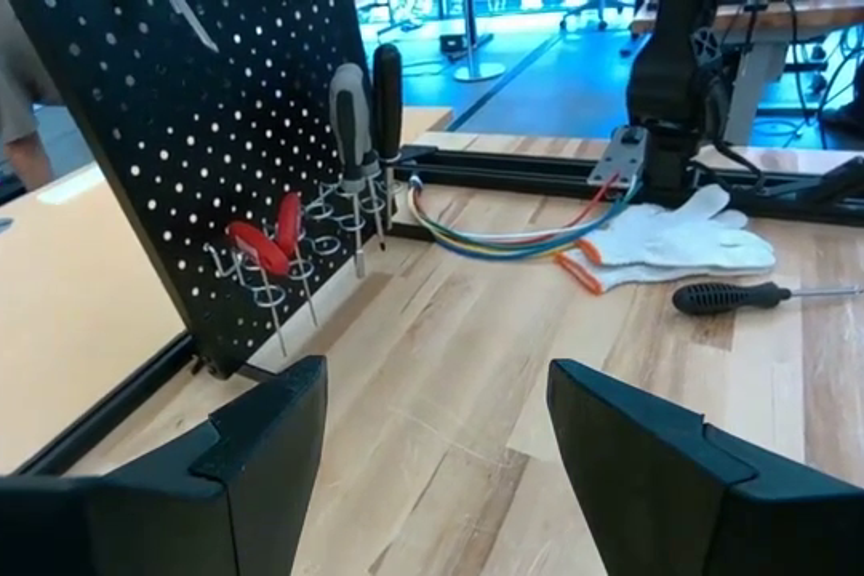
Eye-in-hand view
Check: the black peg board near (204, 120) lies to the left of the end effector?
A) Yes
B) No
A) Yes
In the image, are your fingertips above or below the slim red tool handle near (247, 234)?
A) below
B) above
A) below
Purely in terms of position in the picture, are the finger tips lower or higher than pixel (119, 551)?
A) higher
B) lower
A) higher
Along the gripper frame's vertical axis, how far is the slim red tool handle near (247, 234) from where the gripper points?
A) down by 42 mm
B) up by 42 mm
A) down by 42 mm
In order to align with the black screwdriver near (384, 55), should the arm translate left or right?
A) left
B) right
A) left
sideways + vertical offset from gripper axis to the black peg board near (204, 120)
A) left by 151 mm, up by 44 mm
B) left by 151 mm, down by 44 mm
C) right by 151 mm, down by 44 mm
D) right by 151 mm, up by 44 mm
A) left by 151 mm, up by 44 mm
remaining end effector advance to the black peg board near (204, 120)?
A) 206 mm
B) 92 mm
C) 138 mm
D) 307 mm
D) 307 mm
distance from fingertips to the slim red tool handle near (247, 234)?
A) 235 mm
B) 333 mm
B) 333 mm
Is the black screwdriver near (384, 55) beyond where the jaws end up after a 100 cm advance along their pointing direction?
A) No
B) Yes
A) No
